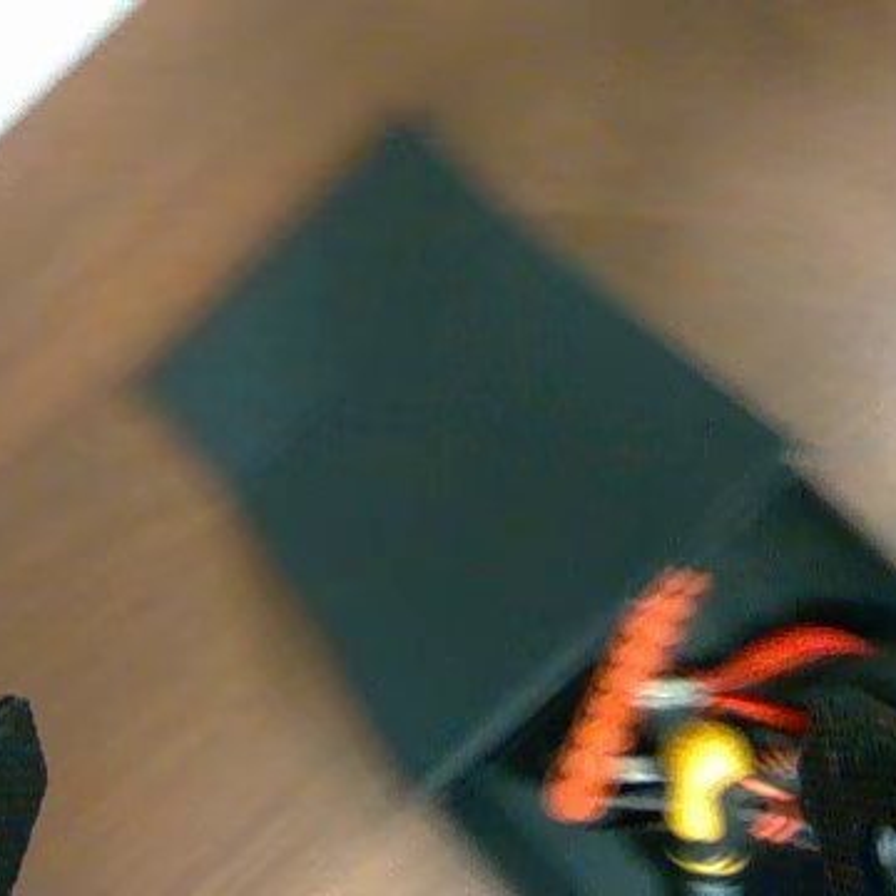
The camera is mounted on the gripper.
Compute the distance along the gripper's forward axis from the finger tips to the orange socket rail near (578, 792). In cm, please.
18.7cm in the pointing direction.
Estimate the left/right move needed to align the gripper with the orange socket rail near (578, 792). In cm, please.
My estimate is 6.8cm to the right.
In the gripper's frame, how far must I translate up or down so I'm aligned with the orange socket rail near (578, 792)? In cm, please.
The gripper should go 22.6cm down.
